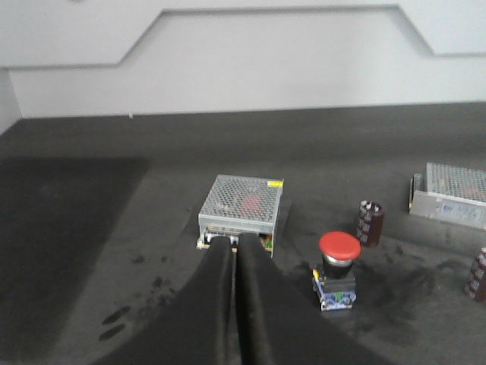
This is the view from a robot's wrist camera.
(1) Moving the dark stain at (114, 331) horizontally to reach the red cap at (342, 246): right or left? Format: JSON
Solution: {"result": "right"}
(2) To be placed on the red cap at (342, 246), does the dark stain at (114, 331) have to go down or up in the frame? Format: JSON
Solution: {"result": "up"}
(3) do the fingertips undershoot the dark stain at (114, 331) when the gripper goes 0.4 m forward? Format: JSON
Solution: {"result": false}
